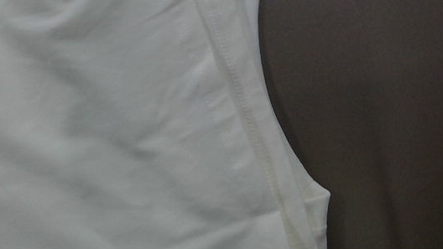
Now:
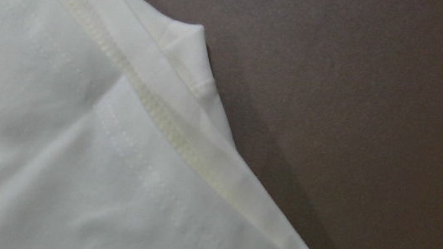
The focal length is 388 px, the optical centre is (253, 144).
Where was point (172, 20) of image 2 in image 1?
[313, 181]
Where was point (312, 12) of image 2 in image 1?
[396, 209]
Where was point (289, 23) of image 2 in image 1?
[380, 210]
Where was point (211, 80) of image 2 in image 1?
[325, 226]
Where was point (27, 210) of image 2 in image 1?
out of view
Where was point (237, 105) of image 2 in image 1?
[334, 245]
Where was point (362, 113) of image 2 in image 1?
out of view
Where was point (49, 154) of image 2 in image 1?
[222, 234]
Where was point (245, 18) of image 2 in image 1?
[356, 197]
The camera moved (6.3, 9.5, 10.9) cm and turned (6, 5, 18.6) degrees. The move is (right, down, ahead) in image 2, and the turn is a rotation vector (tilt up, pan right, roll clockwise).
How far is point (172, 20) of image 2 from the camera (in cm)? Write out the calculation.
Same point in image 1: (313, 181)
Lens distortion: small
Without the rotation = (313, 181) rotated by (-6, -5, -18.6) degrees = (295, 205)
Disparity in y = 205 - 20 = 185 px
Pixels from centre = 205 - 144 = 61 px
Depth = (focal length * move down - pixels from centre * move ahead) / disparity = (388 * 9.5 - 61 * 10.9) / 185 = (3686 - 664.9) / 185 = 3021.1 / 185 = 16.3 cm
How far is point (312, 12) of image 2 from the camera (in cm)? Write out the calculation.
Same point in image 1: (396, 209)
Lens distortion: small
Without the rotation = (396, 209) rotated by (-6, -5, -18.6) degrees = (381, 205)
Disparity in y = 205 - 12 = 193 px
Pixels from centre = 205 - 144 = 61 px
Depth = (focal length * move down - pixels from centre * move ahead) / disparity = (388 * 9.5 - 61 * 10.9) / 193 = (3686 - 664.9) / 193 = 3021.1 / 193 = 15.7 cm
